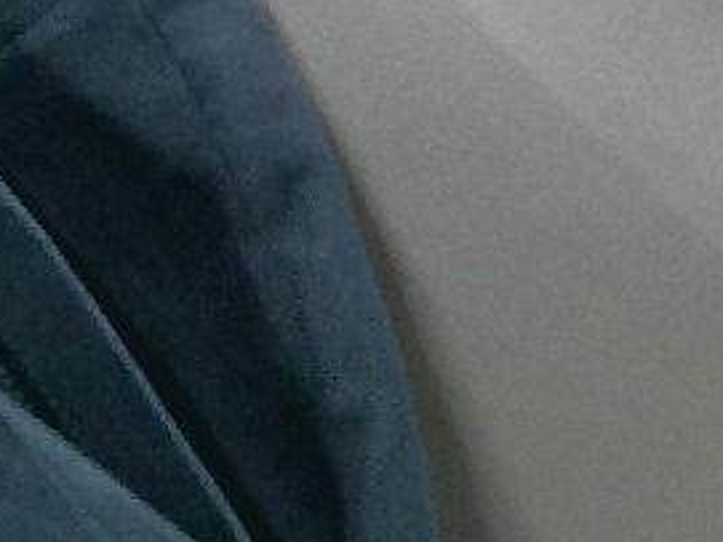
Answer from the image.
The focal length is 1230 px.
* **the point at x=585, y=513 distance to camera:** 8 in
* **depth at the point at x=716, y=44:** 8 in
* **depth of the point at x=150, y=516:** 8 in
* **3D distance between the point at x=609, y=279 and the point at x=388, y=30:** 2 in
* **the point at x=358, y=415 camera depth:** 8 in
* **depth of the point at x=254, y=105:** 8 in
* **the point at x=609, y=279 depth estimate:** 8 in
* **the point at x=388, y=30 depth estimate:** 8 in
